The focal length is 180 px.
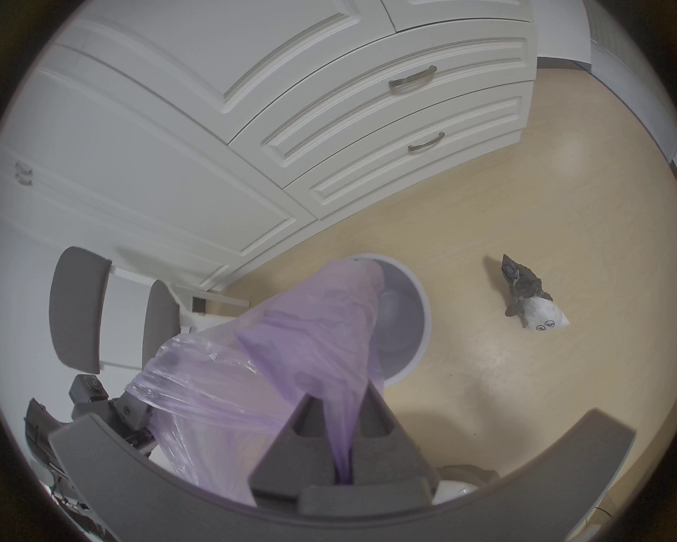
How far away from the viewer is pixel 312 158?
39.9 cm

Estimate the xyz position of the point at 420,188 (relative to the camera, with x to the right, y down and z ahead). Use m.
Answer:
(0.274, -0.276, 0.548)

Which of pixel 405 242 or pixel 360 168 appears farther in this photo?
pixel 405 242

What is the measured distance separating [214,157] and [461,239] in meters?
0.661

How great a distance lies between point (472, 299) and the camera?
0.406 m

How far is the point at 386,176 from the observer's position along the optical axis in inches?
19.68

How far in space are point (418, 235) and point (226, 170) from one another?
21.58 inches

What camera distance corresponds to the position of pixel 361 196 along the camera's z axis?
0.570 metres

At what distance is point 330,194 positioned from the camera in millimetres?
527

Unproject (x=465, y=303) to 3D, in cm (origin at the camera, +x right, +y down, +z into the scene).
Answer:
(33.2, 8.2, 41.3)

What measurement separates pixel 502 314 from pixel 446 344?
0.166 meters

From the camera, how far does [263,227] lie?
584mm

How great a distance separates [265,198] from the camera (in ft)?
1.567

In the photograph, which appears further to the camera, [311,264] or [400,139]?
[311,264]

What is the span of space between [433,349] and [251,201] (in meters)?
0.640

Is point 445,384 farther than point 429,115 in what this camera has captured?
Yes

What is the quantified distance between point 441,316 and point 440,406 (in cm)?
24.2

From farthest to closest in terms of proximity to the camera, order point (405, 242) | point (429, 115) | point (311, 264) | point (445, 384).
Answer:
point (311, 264)
point (405, 242)
point (445, 384)
point (429, 115)

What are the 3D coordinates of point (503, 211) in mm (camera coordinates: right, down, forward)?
(480, -174, 405)

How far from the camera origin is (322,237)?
694 millimetres

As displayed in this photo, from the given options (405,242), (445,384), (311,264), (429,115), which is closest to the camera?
(429,115)

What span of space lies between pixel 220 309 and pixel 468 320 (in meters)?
1.158

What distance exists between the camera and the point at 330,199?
544mm
